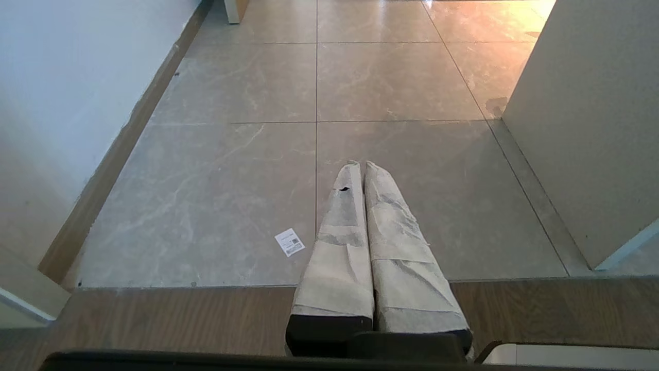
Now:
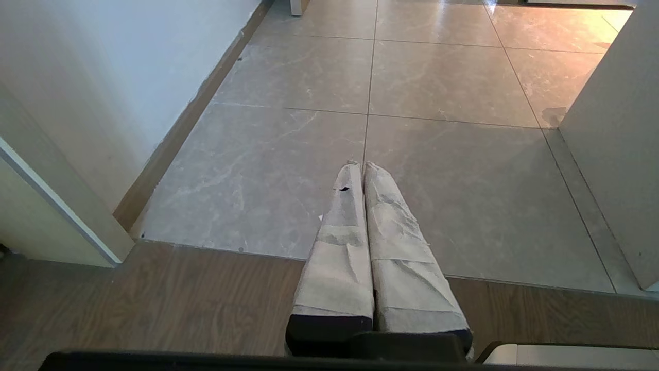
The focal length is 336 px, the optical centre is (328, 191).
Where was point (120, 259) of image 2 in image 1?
[53, 316]
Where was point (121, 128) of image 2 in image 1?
[38, 167]
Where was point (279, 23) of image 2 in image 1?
[217, 32]
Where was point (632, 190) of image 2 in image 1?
[573, 175]
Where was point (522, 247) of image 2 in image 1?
[480, 243]
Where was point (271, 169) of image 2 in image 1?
[220, 191]
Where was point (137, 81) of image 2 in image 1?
[52, 113]
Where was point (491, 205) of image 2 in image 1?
[447, 203]
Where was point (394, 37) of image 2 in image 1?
[337, 39]
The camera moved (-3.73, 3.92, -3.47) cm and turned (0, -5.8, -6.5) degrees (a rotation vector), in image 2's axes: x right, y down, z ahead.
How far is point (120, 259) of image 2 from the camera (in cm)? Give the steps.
In image 1: (53, 316)
Lens distortion: small
Without the rotation = (53, 316) rotated by (0, 5.8, 6.5) degrees = (95, 279)
Shift in x = 95 - 120 = -25 px
Pixels from centre = 95 - 328 = -233 px
Depth = (focal length · move right - pixels from centre · move ahead) / shift = (336 · (-3.73) - (-233) · (-3.47)) / (-25) = (-1253.28 - 808.51) / (-25) = -2061.79 / (-25) = 82.5 cm
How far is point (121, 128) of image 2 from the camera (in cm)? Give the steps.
In image 1: (38, 167)
Lens distortion: small
Without the rotation = (38, 167) rotated by (0, 5.8, 6.5) degrees = (97, 140)
Shift in x = 97 - 121 = -24 px
Pixels from centre = 97 - 328 = -231 px
Depth = (focal length · move right - pixels from centre · move ahead) / shift = (336 · (-3.73) - (-231) · (-3.47)) / (-24) = (-1253.28 - 801.57) / (-24) = -2054.85 / (-24) = 85.6 cm
